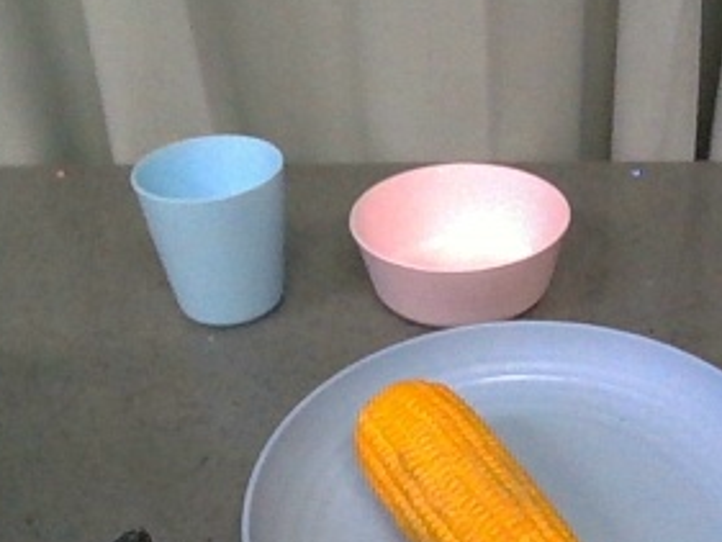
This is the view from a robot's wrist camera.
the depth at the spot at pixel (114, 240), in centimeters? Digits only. 65.8
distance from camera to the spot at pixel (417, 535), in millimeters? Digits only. 381
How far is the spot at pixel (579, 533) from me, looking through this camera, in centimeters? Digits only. 39.7
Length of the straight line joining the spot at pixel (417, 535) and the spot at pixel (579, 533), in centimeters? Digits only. 6.8
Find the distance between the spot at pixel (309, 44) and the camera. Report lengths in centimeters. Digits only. 71.7
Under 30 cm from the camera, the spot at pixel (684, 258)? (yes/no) no
